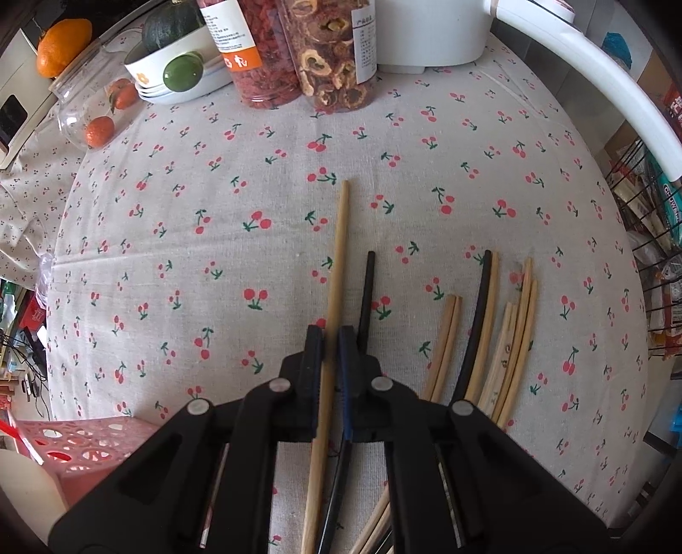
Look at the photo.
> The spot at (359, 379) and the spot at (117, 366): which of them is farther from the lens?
The spot at (117, 366)
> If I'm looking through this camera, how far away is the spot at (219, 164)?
16.3 cm
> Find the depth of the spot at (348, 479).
10.1 cm
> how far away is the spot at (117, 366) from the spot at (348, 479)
16.9 cm
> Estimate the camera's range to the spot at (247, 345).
12.8 cm
